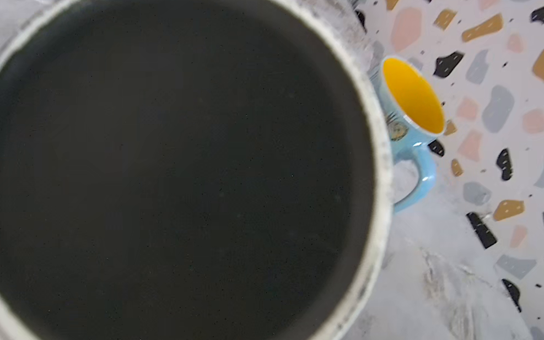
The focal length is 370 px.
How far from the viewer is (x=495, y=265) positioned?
2.155ft

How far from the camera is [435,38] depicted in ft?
2.265

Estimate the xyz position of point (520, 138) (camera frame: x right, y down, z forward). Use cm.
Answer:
(33.7, -3.5, 63.0)

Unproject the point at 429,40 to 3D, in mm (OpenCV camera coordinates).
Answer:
(236, -186, 696)

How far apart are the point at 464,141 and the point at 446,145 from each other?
25 mm

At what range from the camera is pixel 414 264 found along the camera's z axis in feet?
1.574

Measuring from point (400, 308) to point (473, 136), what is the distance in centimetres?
34.0

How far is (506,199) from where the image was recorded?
0.643 m

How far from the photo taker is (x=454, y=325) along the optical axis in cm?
47.3

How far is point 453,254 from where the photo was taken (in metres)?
0.542

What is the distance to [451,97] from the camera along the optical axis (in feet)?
2.238

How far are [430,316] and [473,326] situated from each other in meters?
0.080

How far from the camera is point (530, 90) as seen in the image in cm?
62.0

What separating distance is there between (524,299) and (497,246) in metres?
0.079

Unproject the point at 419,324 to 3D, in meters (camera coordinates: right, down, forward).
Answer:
(0.155, 0.161, 0.435)

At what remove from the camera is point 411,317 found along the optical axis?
43.3 cm

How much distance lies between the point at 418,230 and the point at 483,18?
12.66 inches
